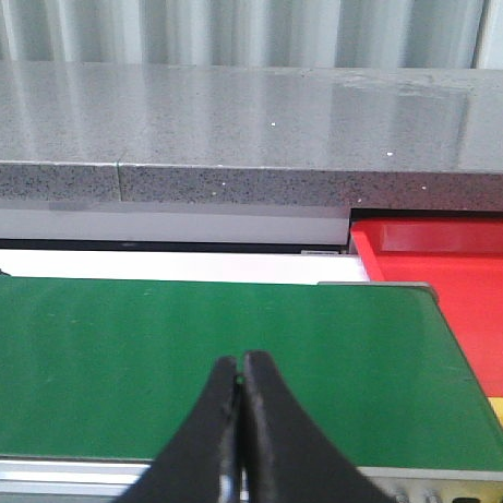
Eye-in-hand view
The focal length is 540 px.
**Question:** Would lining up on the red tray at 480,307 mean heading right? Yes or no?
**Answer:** Yes

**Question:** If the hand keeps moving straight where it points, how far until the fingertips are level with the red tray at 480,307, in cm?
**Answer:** 32.0 cm

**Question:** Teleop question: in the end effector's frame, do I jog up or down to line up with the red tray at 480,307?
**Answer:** Down

